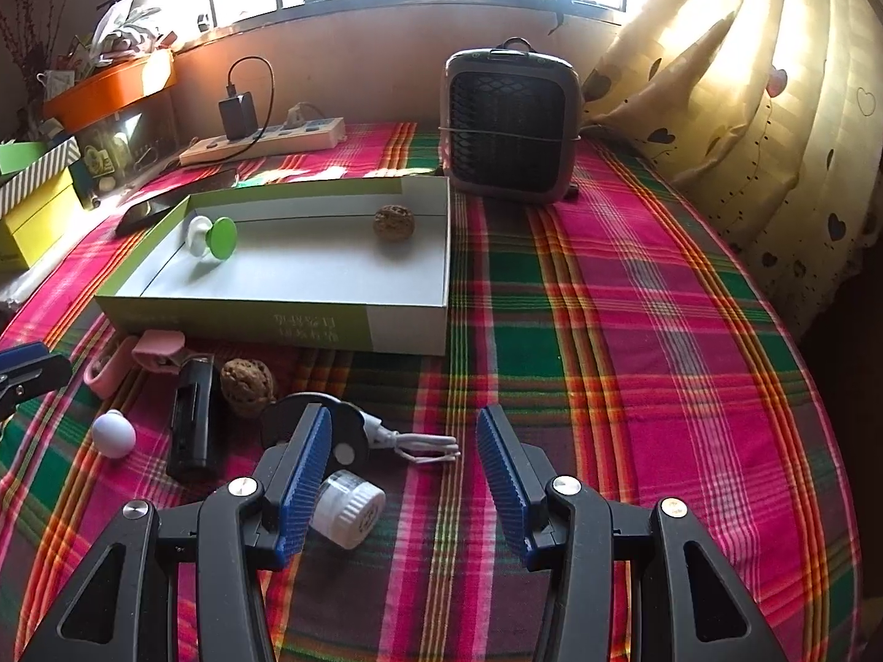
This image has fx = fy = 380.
Q: If the black clip were nudged slightly rightward in the image, would it get farther sideways from the white cap @ [348, 505]?
A: no
Q: If this were one lens of a stereo pair, which would show the smaller disparity between left and right images: the green-and-white spool or the black-and-white round gadget?
A: the green-and-white spool
Q: If the white ball were dragged vertically to the bottom of the photo, would the bottom-right quarter contain it?
A: no
Q: If paint floods the photo upward from the bottom, does the white ball stay clear of it longer than the walnut?
A: no
